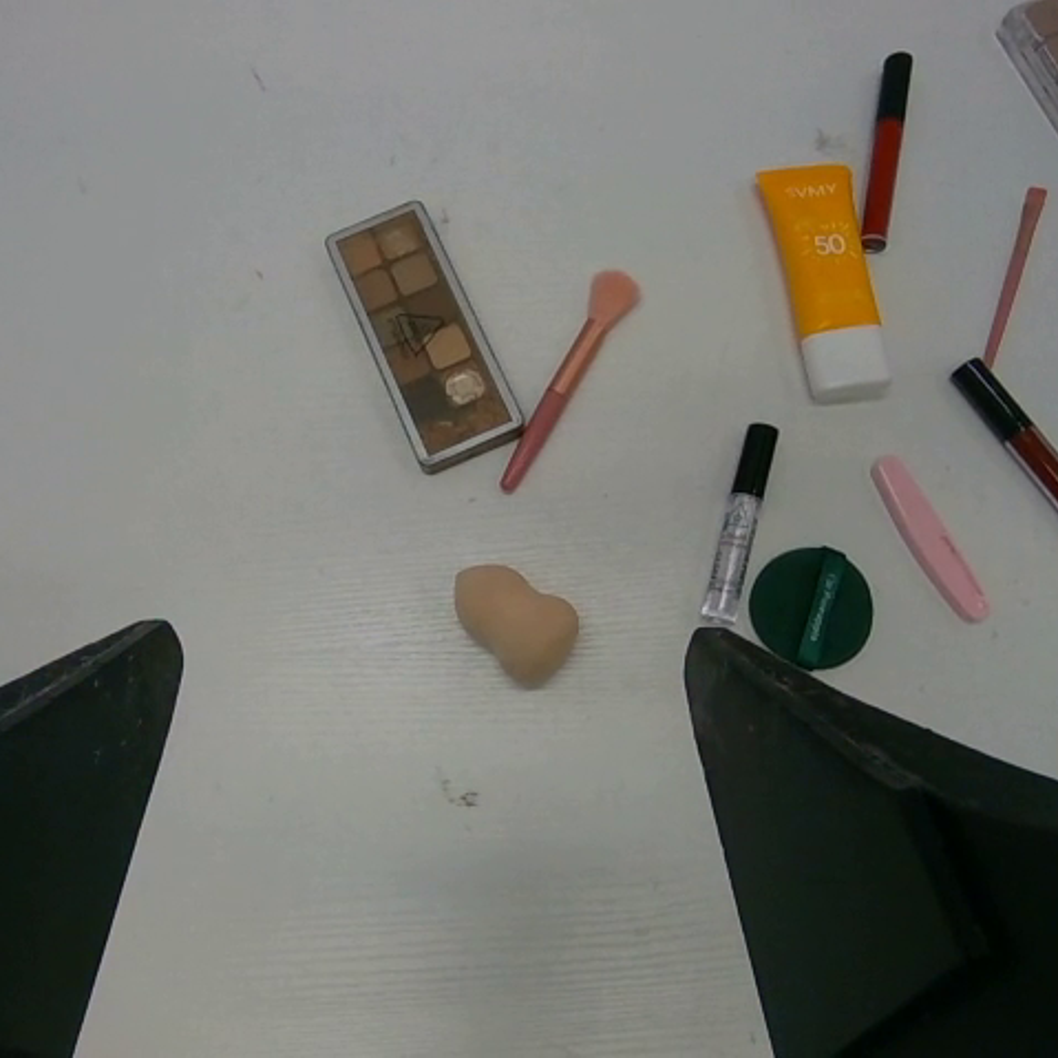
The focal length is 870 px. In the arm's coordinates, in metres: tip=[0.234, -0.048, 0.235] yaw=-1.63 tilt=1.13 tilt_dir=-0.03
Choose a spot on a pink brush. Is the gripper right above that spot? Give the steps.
Pink brush: at (612, 290)
Going straight down, the gripper lands at: (486, 711)
Offset right in the picture ≈ 0.060 m
Offset up in the picture ≈ 0.192 m
Picture right, in the arm's axes = (cos(yaw), sin(yaw)) = (cos(-1.63), sin(-1.63)) = (-0.059, -0.998)
Picture up, in the arm's axes = (-sin(yaw), cos(yaw)) = (0.998, -0.059)
Move = offset right × picture right + offset up × picture up = 0.060 × (-0.059, -0.998) + 0.192 × (0.998, -0.059) = (0.188, -0.071) m
New position = tip + move = (0.234, -0.048) + (0.188, -0.071) = (0.422, -0.119) m
Distance to move = √(0.188² + (-0.071)²) = 0.201 m
Lined up (within 0.02 m)? 0.201 ≥ 0.02, so no
